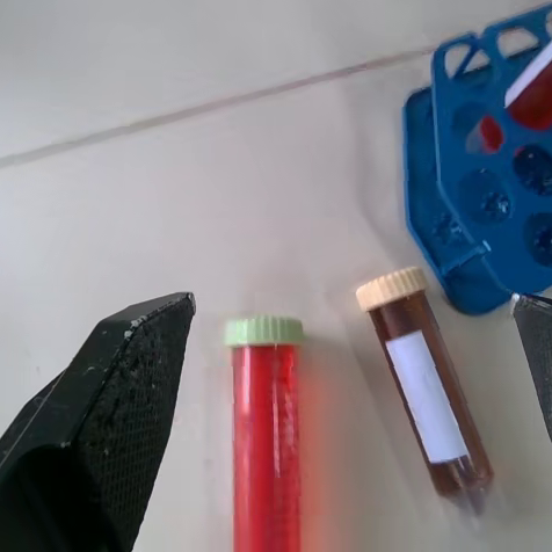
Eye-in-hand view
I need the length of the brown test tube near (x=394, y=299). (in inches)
4.0 in.
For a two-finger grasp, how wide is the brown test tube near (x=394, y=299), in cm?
2.6 cm.
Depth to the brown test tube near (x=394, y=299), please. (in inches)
8.3 in.
